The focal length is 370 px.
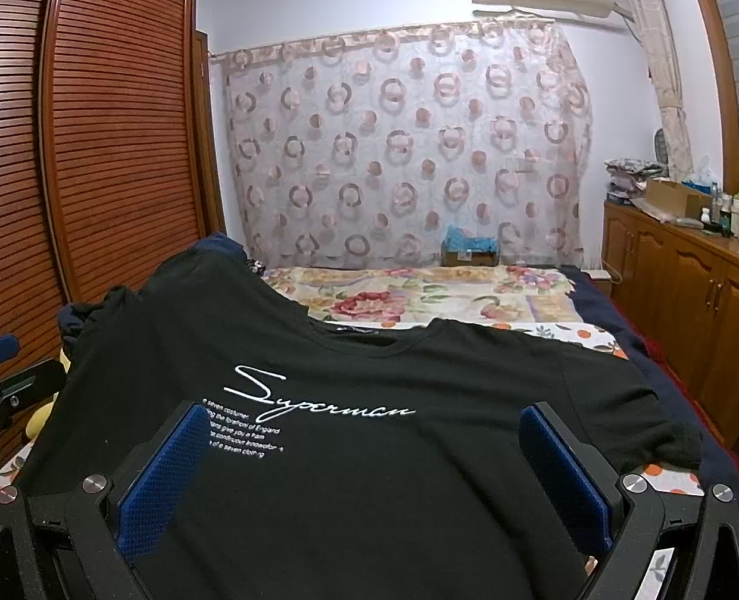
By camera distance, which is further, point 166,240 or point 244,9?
point 244,9

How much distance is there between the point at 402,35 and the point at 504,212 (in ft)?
3.859

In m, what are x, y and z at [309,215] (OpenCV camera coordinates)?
(-0.363, -0.514, 2.209)

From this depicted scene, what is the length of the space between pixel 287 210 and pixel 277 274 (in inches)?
32.01

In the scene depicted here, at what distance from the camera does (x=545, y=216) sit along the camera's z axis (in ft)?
6.226

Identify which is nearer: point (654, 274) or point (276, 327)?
point (276, 327)

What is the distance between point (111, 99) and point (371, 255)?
166.0 cm

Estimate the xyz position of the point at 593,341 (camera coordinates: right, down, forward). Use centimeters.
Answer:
(28.5, 5.3, 41.1)

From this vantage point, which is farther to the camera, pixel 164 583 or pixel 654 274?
pixel 654 274

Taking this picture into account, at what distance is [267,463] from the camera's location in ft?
0.921

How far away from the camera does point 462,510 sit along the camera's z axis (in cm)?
22.3

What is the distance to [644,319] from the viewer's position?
1.450 metres

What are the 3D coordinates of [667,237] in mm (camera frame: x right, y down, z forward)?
(1281, -268, 1211)

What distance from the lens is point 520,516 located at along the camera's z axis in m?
0.204

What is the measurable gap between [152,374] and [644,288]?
1.913 meters

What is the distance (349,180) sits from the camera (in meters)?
2.090

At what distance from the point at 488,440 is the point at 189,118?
1.451 meters

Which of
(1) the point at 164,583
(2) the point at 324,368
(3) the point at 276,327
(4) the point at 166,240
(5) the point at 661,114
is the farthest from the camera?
(5) the point at 661,114

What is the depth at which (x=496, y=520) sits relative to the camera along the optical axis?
210 millimetres

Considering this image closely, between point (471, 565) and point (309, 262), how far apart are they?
2.215 m

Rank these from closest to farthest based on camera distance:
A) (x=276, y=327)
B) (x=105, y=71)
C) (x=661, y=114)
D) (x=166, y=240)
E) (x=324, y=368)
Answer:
(x=324, y=368) → (x=276, y=327) → (x=105, y=71) → (x=166, y=240) → (x=661, y=114)

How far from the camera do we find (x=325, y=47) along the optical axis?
1.811 m

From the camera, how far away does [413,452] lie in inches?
11.17
